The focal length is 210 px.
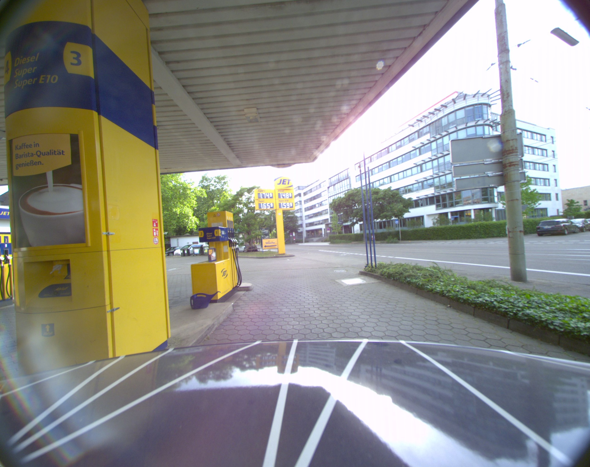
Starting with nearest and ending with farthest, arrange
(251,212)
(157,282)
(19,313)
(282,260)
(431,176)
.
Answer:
(19,313) < (157,282) < (282,260) < (251,212) < (431,176)

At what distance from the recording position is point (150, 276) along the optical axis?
2556 mm

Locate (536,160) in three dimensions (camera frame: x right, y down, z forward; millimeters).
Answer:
(49007, -15332, 42177)

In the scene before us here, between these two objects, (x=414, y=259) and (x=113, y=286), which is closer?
(x=113, y=286)

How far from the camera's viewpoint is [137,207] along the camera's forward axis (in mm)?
2432

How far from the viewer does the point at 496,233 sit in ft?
77.3

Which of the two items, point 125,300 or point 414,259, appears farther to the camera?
point 414,259

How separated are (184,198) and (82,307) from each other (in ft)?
130

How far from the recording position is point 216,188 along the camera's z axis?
60063 mm

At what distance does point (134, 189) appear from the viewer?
2.41m

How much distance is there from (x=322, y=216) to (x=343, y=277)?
62807mm

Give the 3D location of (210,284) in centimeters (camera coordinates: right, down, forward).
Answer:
(-191, 109, 461)

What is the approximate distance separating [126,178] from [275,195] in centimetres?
1881

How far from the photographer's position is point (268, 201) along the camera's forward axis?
20490mm

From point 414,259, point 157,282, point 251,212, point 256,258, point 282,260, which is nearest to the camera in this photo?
point 157,282

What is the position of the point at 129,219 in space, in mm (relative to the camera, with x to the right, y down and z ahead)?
(-1849, -181, 2302)

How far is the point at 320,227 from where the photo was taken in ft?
238

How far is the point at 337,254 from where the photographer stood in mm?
20220

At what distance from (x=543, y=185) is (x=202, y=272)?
6682 cm

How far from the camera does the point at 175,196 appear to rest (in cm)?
3731

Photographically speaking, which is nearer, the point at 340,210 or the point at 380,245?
the point at 380,245

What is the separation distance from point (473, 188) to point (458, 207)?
108 ft

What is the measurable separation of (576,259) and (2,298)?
1705cm
